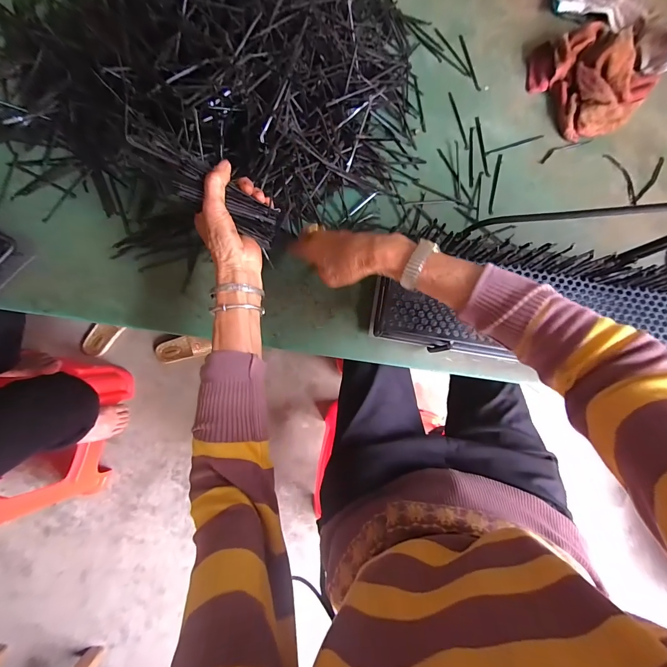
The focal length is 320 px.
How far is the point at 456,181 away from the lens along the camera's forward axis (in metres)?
0.520

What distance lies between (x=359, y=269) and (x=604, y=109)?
0.535m

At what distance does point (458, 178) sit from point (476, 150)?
6.2 centimetres

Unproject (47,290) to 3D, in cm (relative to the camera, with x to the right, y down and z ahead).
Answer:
(-41.6, -6.2, 46.1)

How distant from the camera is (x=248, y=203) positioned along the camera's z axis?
0.371 m

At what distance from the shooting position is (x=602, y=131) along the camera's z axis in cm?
54.1

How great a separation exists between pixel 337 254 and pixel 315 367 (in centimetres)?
73.7

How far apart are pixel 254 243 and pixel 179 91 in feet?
0.801

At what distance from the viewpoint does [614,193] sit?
52.9 centimetres

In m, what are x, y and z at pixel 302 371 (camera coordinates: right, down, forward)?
(-0.104, 0.124, 1.046)

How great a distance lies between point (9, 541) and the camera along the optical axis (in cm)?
94.0

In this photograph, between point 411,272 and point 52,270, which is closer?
point 411,272

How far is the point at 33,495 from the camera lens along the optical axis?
0.771 m

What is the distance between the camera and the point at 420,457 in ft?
1.684

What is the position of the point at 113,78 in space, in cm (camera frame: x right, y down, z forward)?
(-30.1, -35.0, 43.4)

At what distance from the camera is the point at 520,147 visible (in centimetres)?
53.4

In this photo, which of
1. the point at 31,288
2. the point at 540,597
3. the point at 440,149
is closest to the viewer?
the point at 540,597

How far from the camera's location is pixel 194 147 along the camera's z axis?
470 millimetres

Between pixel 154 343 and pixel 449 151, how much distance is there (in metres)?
0.982

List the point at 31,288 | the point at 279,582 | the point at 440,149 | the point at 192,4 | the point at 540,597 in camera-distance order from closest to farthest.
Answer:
1. the point at 540,597
2. the point at 279,582
3. the point at 192,4
4. the point at 31,288
5. the point at 440,149

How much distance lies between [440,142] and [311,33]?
249 mm

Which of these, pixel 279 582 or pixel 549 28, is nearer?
pixel 279 582
